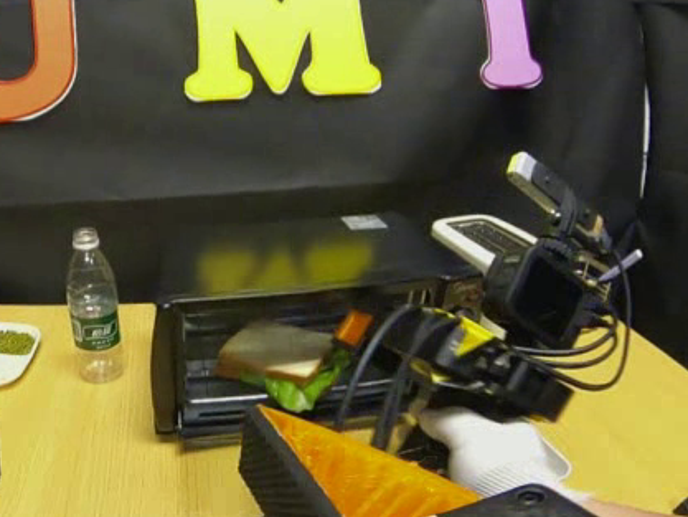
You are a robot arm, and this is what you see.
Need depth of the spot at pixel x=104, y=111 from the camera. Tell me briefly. Roughly 701 millimetres.
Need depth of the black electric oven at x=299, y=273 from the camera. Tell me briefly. Roughly 509 millimetres.
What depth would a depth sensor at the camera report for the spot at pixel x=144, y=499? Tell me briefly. The depth is 422 millimetres.
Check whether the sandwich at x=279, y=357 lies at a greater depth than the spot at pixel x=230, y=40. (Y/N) N
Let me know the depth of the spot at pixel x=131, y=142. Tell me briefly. It's roughly 733 millimetres from the lens.
